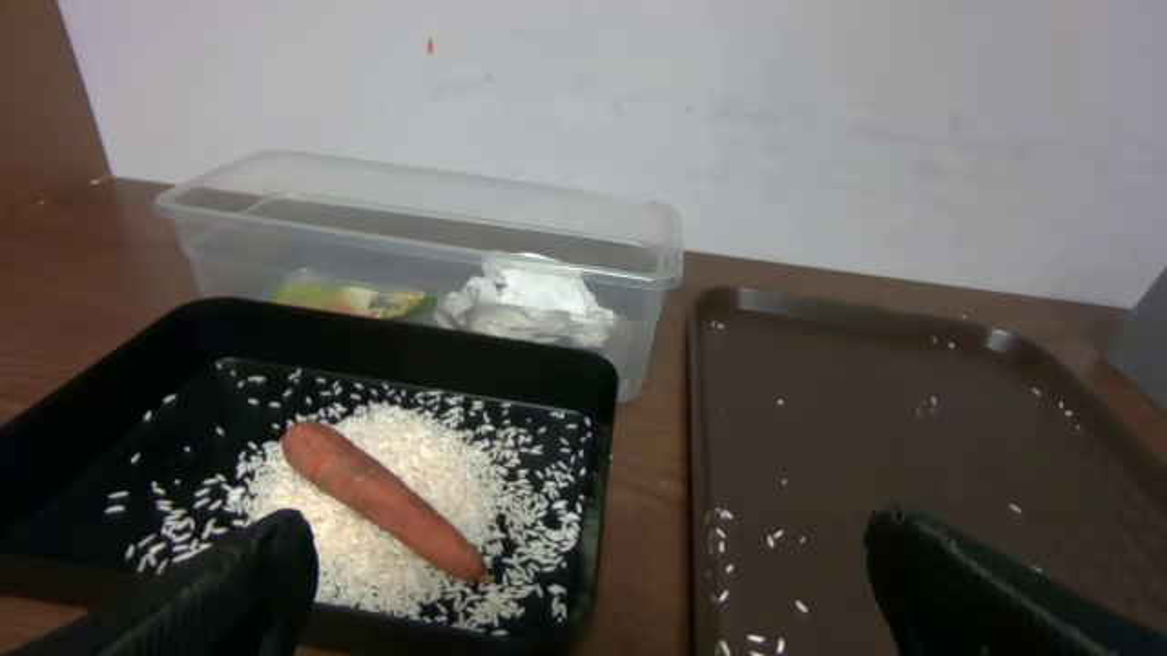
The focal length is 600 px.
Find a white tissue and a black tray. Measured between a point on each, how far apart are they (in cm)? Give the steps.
White tissue: at (516, 303), depth ~ 35.1 cm
Black tray: at (221, 339), depth ~ 37.6 cm
Offset in the image plane ~ 19.4 cm
Depth offset = 37.6 - 35.1 = 2.5 cm
Distance = sqrt(offset in the image plane**2 + depth offset**2) = sqrt(19.4**2 + 2.5**2) = 19.6 cm
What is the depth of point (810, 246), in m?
0.611
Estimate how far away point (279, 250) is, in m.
0.353
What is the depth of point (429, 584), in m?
0.261
